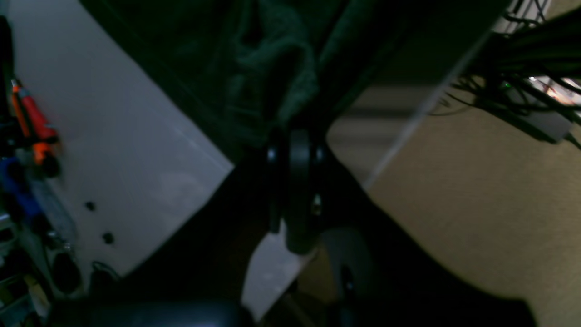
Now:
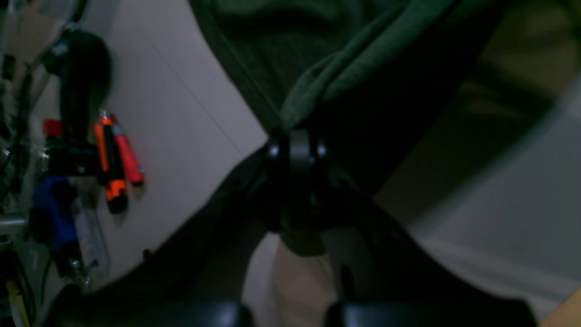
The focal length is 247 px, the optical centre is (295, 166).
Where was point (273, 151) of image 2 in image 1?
on the gripper
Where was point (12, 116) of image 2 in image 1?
out of view
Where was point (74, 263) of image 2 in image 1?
[52, 234]
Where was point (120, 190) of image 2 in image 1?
[45, 152]
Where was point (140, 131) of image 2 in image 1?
[38, 86]
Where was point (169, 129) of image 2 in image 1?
[54, 73]
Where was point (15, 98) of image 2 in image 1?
out of view
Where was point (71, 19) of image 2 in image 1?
out of view
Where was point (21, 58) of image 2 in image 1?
out of view
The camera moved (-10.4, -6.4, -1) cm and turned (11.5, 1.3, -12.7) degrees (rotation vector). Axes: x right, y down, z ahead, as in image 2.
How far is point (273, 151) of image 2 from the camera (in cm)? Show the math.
In image 1: it moves with the camera, so can't triangulate
Estimated depth ≈ 9.9 cm
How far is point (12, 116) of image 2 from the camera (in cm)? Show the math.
In image 1: out of view, so can't triangulate
Estimated depth ≈ 61.9 cm
